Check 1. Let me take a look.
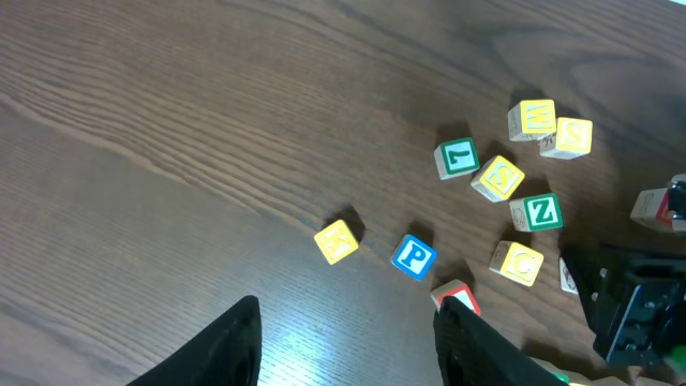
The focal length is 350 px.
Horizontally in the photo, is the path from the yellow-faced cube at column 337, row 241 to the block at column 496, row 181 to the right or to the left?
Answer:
Right
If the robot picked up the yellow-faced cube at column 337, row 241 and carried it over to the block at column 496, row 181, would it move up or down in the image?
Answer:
Up
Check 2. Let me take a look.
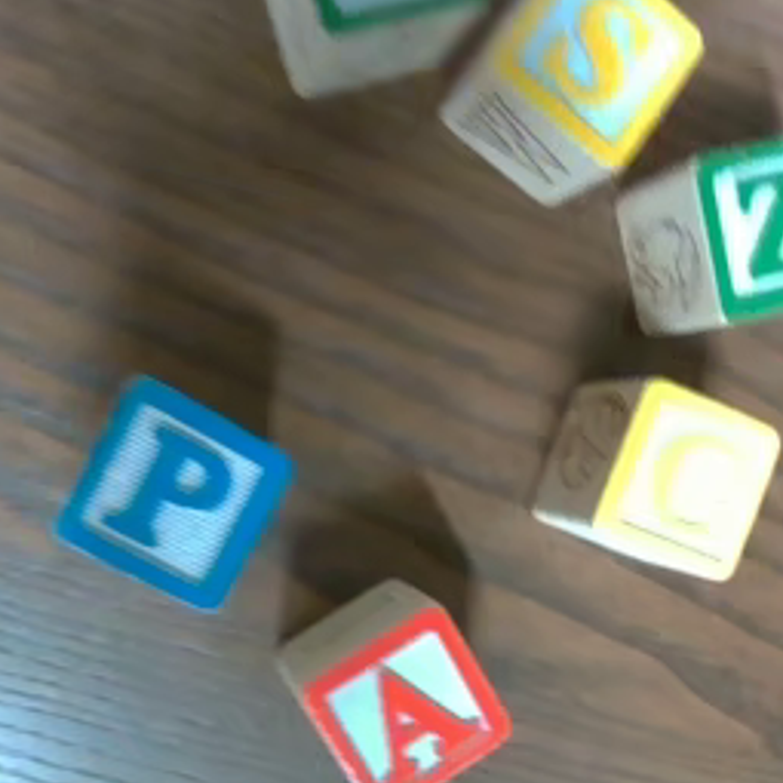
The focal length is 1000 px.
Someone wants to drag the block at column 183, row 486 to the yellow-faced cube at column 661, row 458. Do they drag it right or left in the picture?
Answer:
Right
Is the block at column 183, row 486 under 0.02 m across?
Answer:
No
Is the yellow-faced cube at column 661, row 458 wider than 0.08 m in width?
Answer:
No
